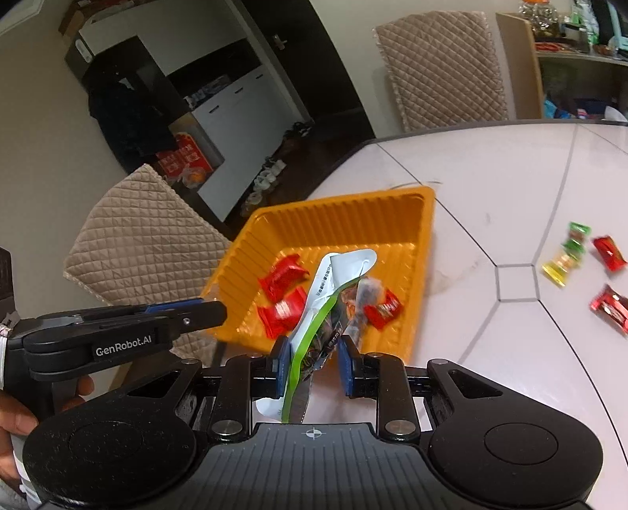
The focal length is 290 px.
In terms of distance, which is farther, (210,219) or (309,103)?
(309,103)

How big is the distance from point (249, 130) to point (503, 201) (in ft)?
8.12

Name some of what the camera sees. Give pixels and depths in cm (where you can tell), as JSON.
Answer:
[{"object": "table", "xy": [492, 175], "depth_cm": 37.1}, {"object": "orange tray", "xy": [423, 251], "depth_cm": 25.5}, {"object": "green-edged snack pouch", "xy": [314, 314]}]

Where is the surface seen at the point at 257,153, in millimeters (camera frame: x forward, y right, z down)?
(2517, -504, -917)

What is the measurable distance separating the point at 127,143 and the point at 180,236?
1.40 m

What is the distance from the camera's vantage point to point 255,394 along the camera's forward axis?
87 mm

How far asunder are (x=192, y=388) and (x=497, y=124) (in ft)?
2.02

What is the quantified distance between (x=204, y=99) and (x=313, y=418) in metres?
2.56

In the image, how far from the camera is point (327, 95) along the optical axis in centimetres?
280.6

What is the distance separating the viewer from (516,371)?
0.20m

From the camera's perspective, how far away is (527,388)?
0.19 metres

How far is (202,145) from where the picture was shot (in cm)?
206.2

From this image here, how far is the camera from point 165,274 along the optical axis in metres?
0.84

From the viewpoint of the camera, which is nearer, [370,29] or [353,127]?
[370,29]

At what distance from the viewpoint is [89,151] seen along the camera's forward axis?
1506 millimetres

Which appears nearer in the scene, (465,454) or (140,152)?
(465,454)

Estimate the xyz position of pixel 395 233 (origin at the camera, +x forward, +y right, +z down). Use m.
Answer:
(0.356, 0.100, -0.027)

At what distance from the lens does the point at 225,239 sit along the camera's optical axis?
0.96 m
